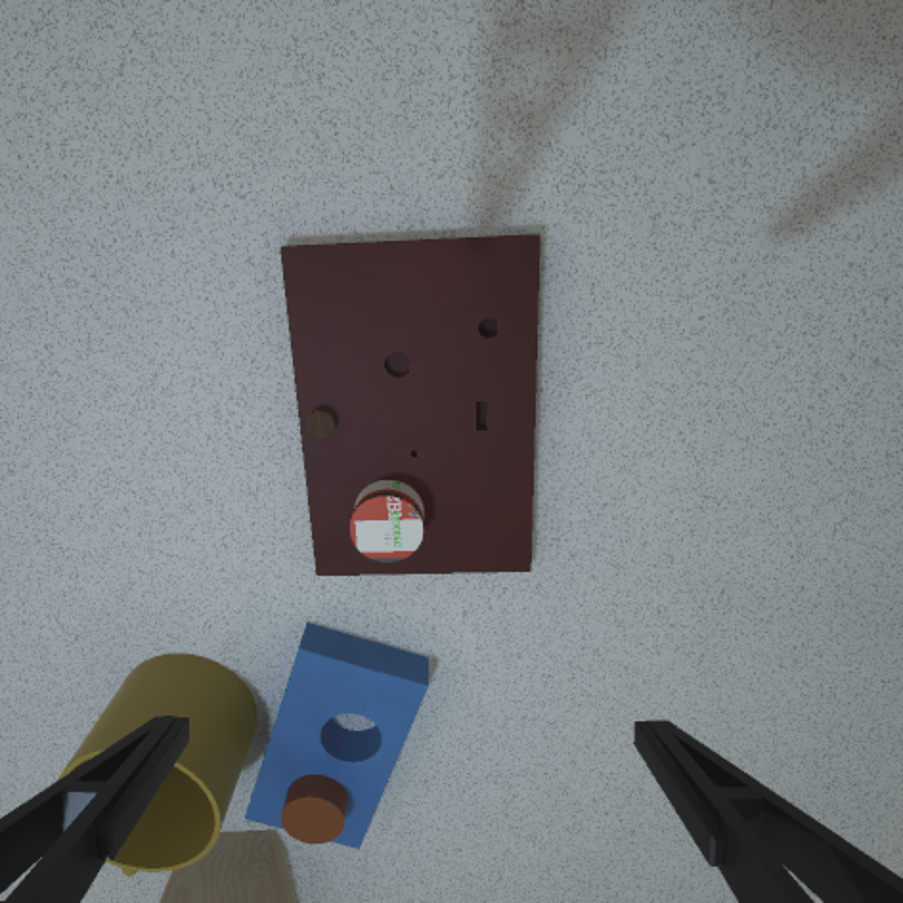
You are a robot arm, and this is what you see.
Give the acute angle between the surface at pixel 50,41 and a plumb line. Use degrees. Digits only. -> 90
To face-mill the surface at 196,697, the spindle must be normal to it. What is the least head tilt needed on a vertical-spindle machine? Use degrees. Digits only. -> 90
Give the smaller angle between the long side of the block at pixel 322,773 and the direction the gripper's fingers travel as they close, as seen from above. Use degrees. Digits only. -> 72
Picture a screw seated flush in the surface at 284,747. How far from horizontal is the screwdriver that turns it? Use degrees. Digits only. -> 90
